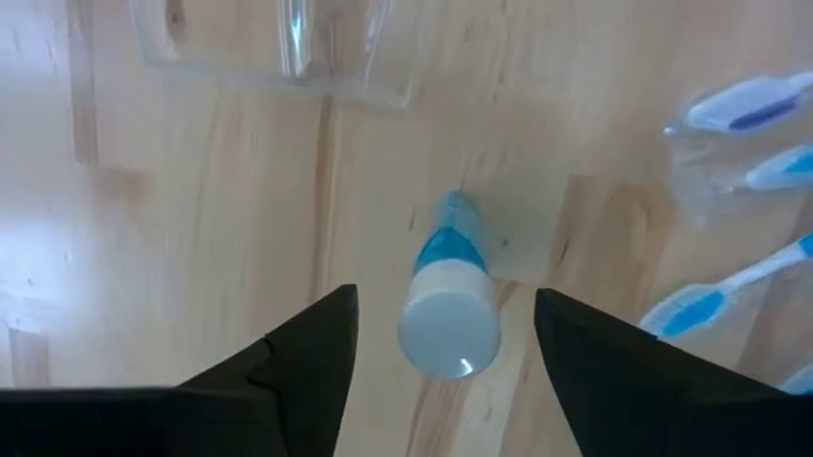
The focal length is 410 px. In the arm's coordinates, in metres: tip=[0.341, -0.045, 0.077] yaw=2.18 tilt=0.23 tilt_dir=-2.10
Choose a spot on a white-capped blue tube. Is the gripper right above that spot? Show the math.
White-capped blue tube: pixel (447, 323)
Where the gripper would land: (448, 304)
Gap right in the image ~ 0.000 m
Gap up in the image ~ 0.000 m
Image right, in the arm's axes = (cos(yaw), sin(yaw)) = (cos(2.18), sin(2.18)) = (-0.572, 0.820)
Image up, in the arm's axes = (-sin(yaw), cos(yaw)) = (-0.820, -0.572)
Move = gap right * image right + gap up * image up = 0.000 * (-0.572, 0.820) + 0.000 * (-0.820, -0.572) = (0.000, 0.000) m
Goal = tip + move = (0.341, -0.045) + (0.000, 0.000) = (0.341, -0.045) m
Distance to move = sqrt(0.000**2 + 0.000**2) = 0.000 m
Lined up (within 0.02 m)? 0.000 < 0.02, so yes
